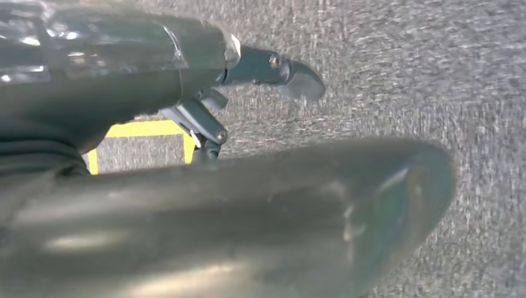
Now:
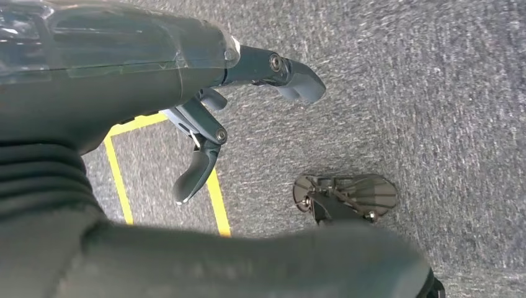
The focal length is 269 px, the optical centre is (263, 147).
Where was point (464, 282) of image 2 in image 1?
out of view
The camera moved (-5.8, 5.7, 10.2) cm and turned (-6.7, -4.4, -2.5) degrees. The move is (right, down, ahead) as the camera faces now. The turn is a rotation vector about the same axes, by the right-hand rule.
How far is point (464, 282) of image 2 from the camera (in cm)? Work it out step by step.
In image 1: out of view, so can't triangulate
Depth by eye ≈ 53.7 cm
